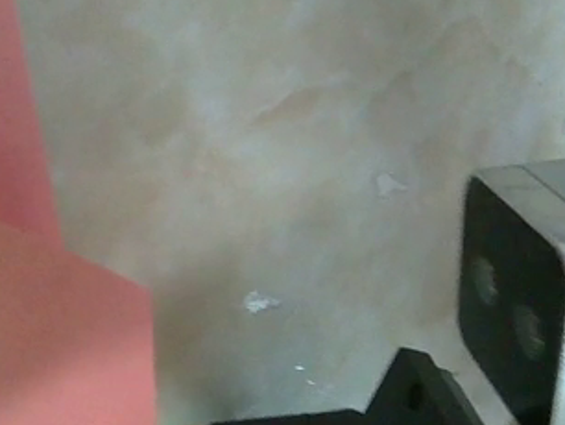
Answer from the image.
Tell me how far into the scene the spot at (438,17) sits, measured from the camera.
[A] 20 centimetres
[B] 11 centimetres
A
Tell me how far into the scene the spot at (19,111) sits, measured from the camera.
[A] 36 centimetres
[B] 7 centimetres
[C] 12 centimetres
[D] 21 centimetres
C
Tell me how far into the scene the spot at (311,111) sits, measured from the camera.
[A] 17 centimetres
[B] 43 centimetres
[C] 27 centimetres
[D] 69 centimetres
A
